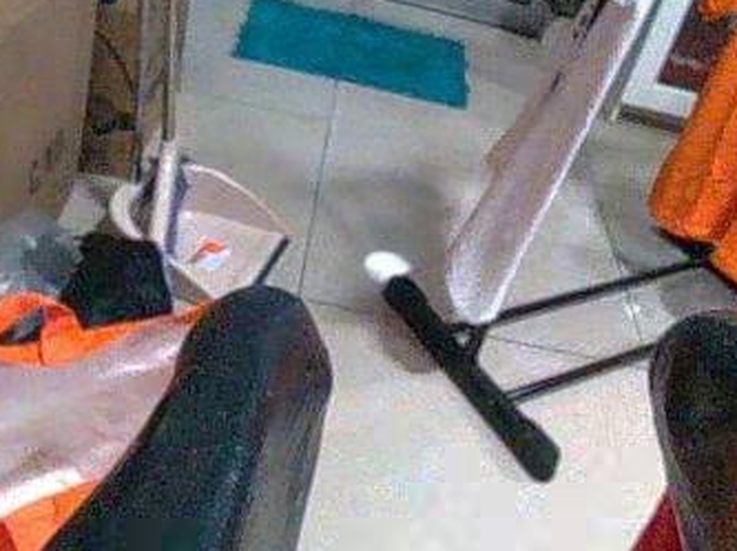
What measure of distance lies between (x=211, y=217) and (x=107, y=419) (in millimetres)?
570

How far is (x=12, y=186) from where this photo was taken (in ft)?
3.365

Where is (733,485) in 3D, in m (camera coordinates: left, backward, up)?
(-0.033, -0.079, -0.019)

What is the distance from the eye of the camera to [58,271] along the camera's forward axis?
1018 mm

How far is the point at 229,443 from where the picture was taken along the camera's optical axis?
2.76 inches

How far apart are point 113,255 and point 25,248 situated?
0.362 feet

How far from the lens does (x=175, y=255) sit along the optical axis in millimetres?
1242

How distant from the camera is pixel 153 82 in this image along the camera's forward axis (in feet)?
4.168

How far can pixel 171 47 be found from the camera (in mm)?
1132

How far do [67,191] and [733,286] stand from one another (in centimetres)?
108.1

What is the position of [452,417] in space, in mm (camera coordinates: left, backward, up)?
(-110, -1163, -184)

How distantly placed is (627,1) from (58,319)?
62.8 cm

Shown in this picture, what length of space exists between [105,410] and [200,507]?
2.585ft

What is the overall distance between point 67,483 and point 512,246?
0.564 meters

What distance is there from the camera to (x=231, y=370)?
7.9 centimetres

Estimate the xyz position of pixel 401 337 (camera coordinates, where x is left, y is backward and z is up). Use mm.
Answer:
(-47, -1255, -87)

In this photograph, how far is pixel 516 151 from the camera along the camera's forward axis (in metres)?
1.070

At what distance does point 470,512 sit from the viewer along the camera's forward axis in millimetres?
1054
